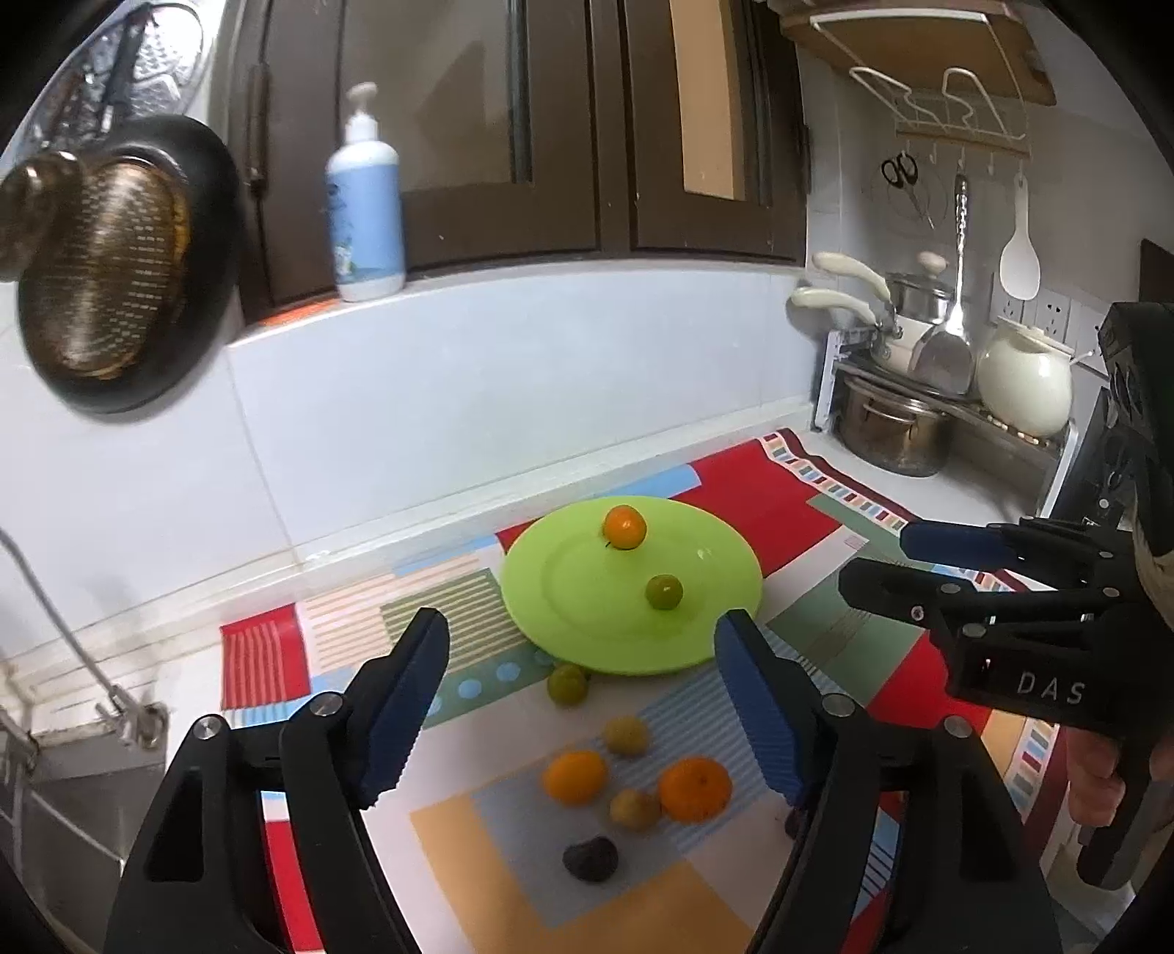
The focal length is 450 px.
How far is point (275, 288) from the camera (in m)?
0.293
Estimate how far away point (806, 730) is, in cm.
6.7
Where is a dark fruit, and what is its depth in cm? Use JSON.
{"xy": [593, 862], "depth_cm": 17.3}
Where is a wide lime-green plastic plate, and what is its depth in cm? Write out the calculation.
Pixel: (572, 591)
Edges: (502, 585), (761, 585)
Size in pixels = 761 − 502 = 259 px
Physical size ≈ 21.5 cm
Depth = focal length × physical size ÷ size in pixels = 450 × 21.5 ÷ 259 = 37.4 cm
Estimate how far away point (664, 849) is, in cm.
19.2
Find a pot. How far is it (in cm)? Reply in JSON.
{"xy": [902, 435], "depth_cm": 49.9}
